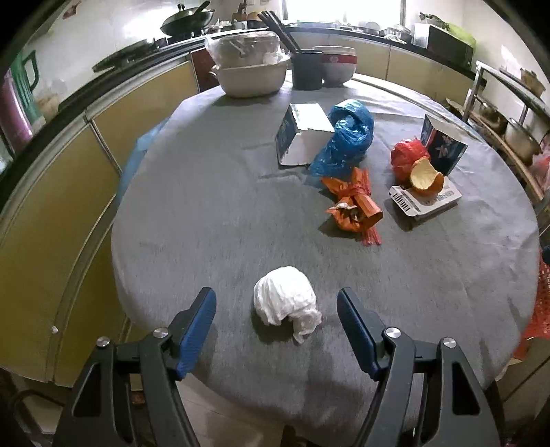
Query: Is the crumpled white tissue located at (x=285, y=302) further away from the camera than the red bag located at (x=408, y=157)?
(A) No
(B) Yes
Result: A
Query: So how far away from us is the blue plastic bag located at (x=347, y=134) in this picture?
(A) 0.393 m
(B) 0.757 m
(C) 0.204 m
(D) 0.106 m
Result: C
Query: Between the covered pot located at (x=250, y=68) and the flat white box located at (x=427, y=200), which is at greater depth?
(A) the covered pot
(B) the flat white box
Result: A
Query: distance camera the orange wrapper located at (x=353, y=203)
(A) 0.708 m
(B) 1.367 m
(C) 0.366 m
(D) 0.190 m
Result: D
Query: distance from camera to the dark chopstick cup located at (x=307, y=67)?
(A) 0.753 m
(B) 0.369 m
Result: B
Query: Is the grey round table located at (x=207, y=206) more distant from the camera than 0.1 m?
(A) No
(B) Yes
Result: B
